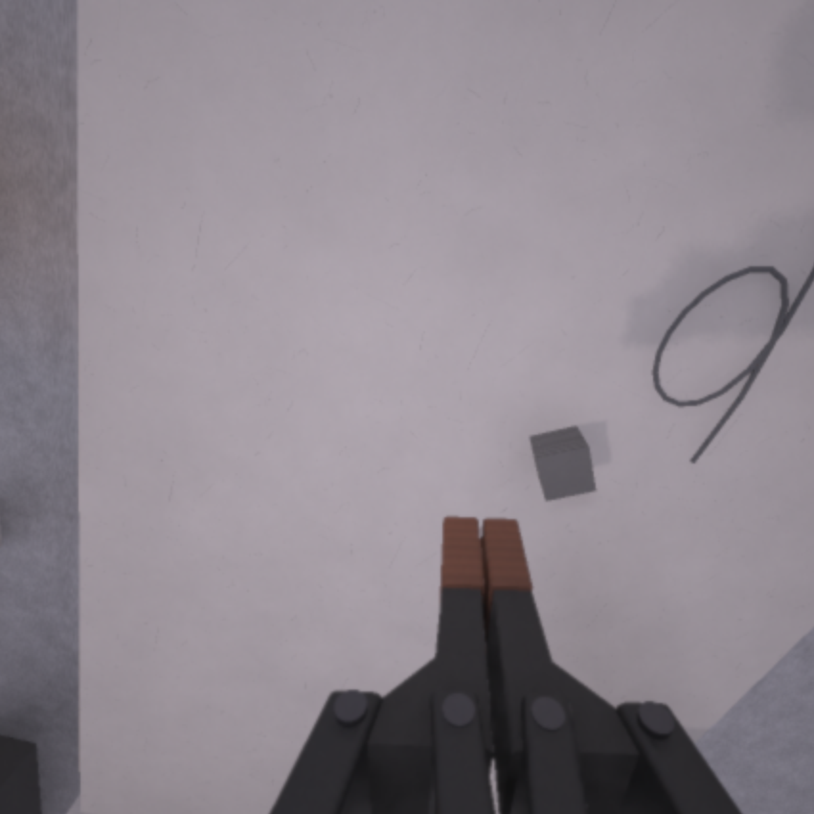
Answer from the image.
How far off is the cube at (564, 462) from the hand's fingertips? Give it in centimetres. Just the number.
15.6
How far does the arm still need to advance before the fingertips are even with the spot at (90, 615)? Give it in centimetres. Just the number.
17.4
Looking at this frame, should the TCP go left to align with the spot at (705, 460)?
nope
